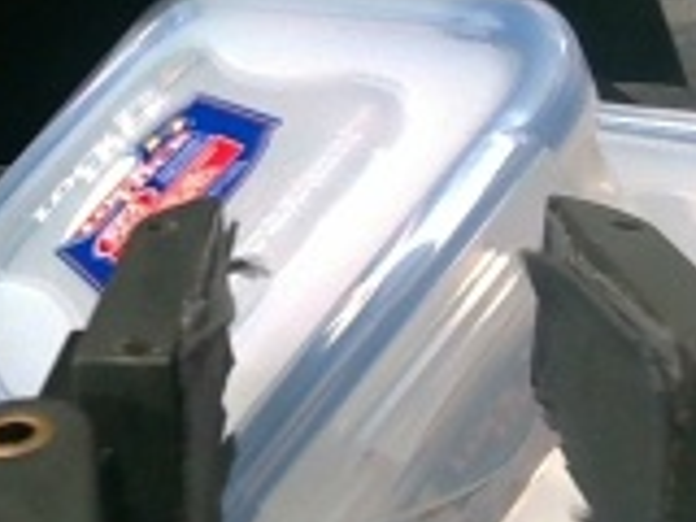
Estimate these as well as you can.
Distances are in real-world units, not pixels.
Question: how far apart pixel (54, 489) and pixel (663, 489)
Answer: 4.5cm.

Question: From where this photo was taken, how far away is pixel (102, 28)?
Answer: 120.6cm.

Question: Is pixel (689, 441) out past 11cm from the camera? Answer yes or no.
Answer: No.

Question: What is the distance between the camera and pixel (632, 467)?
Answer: 7.9cm.

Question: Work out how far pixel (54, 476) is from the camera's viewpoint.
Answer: 6.2cm.

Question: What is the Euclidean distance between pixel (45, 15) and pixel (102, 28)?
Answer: 7.7cm.

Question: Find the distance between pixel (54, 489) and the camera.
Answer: 6.0cm.

